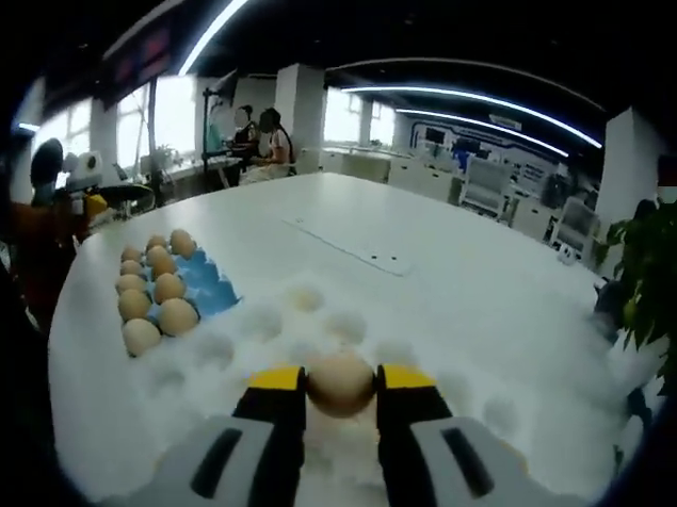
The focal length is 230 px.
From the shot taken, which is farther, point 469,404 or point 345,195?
point 345,195

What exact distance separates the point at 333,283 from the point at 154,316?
22.0 cm

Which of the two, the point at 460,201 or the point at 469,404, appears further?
the point at 460,201

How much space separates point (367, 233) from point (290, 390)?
1.267ft

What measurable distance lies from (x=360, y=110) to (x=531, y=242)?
6408mm

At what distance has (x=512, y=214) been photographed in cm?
180.9

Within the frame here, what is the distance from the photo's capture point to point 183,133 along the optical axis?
113.91 inches

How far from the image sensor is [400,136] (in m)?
6.372

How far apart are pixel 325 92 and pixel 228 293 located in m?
5.532

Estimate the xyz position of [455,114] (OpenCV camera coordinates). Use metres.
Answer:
(3.277, -3.983, 4.798)

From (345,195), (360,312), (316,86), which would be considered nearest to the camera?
(360,312)

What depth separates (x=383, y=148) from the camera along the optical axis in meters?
5.561

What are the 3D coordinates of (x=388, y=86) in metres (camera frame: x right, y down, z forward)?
(1.130, -3.876, 4.028)

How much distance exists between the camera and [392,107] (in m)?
5.737

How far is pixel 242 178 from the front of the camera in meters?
2.073

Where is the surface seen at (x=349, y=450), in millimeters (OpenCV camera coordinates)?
(6, 115, 93)

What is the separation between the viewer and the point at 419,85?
3637 millimetres

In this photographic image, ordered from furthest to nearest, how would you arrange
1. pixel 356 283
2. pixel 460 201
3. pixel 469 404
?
pixel 460 201, pixel 356 283, pixel 469 404

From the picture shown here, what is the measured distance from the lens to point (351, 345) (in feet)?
0.563

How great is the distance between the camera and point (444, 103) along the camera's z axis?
4.793m

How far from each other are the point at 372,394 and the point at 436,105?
23.531ft

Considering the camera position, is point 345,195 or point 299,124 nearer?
point 345,195

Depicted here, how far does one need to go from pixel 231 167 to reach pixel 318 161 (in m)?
1.728
